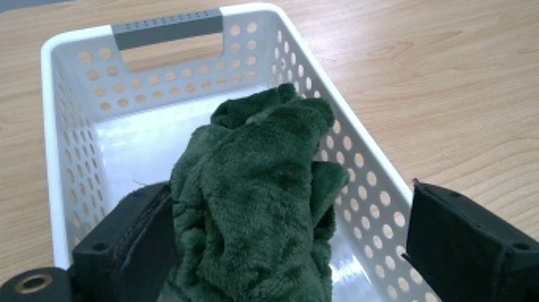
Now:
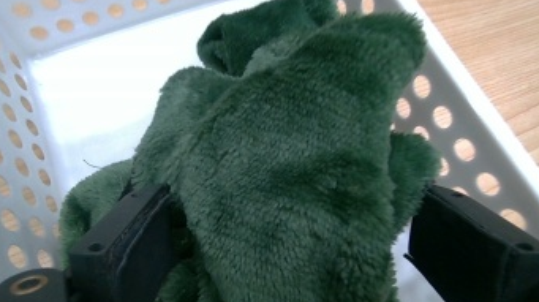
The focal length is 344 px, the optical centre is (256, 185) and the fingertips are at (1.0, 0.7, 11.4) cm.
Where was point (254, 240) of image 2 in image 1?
[239, 199]
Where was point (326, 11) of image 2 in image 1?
[292, 99]
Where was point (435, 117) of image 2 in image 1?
[355, 160]
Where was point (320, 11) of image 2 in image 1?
[288, 99]
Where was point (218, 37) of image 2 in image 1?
[225, 112]
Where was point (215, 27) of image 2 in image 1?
[223, 106]
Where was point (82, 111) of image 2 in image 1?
[128, 156]
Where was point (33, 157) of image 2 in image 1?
[95, 181]
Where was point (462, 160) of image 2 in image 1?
[371, 184]
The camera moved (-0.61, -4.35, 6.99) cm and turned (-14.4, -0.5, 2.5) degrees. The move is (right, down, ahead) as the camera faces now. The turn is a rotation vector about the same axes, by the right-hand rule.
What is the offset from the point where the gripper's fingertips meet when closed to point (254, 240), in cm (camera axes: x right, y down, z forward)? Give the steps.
Same point in image 1: (239, 199)
Lens distortion: small
With the camera's turn undone = (239, 199) rotated by (14.4, 0.5, -2.5) degrees = (240, 112)
Parallax in y = 112 - 240 = -128 px
Pixels from centre = 112 - 185 = -73 px
Depth = (focal length * move down - pixels from centre * move ahead) / parallax = (344 * (-4.35) - (-73) * 6.99) / (-128) = (-1496.4 - (-510.27)) / (-128) = -986.13 / (-128) = 7.7 cm
Right of the camera = (x - centre x) * depth / focal length = (254 - 256) * 7.7 / 344 = 0.0 cm
Down from the camera = (y - centre y) * depth / focal length = (240 - 185) * 7.7 / 344 = 1.2 cm
From the fingertips = (right, down, depth) - fingertips = (0.0, 1.2, 7.7) - (1.0, 0.7, 11.4) = (-1.0, 0.5, -3.7) cm
Between the fingers? maybe
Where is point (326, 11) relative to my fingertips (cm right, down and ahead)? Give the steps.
Same point in image 1: (292, 99)
Lens distortion: small
With the camera's turn undone = (292, 99) rotated by (14.4, 0.5, -2.5) degrees = (293, -3)
Parallax in x = 293 - 326 = -33 px
Pixels from centre = 293 - 256 = 37 px
Depth = (focal length * move right - pixels from centre * move ahead) / parallax = (344 * (-0.61) - 37 * 6.99) / (-33) = (-209.84 - 258.63) / (-33) = -468.47 / (-33) = 14.2 cm
Right of the camera = (x - centre x) * depth / focal length = (326 - 256) * 14.2 / 344 = 2.9 cm
Down from the camera = (y - centre y) * depth / focal length = (11 - 185) * 14.2 / 344 = -7.2 cm
From the fingertips = (right, down, depth) - fingertips = (2.9, -7.2, 14.2) - (1.0, 0.7, 11.4) = (1.9, -7.9, 2.8) cm
Between the fingers? no
